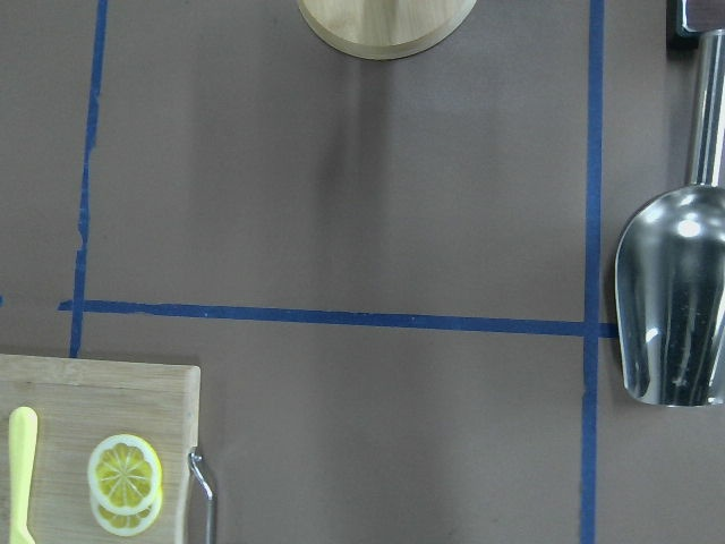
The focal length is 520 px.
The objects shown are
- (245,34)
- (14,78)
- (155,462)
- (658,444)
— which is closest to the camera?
(658,444)

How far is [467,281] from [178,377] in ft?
0.755

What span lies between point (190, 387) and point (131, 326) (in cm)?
7.5

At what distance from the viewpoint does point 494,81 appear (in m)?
0.393

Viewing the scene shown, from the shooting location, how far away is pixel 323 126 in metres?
0.411

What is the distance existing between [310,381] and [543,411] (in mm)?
171

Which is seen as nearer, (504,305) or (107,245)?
(504,305)

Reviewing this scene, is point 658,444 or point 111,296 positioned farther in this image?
point 111,296

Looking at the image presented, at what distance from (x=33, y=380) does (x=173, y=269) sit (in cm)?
14.2

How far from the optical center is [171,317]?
420mm

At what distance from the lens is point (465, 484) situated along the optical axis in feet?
1.240

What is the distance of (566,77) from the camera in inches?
15.15

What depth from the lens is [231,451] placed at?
405 mm

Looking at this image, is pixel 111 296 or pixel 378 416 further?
pixel 111 296

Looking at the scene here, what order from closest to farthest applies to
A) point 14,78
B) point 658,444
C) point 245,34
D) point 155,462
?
point 658,444, point 155,462, point 245,34, point 14,78

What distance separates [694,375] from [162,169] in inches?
16.50

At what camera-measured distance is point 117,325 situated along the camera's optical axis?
0.426 metres

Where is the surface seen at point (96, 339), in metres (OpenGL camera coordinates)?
(-0.219, -0.057, -0.429)

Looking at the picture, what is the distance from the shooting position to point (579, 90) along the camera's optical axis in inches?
15.08

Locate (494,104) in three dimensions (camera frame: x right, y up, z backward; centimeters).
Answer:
(9.8, 12.4, -39.2)

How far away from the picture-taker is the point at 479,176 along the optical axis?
1.279 ft

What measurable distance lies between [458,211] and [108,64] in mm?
320

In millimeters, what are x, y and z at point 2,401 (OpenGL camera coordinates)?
(-291, -106, -420)
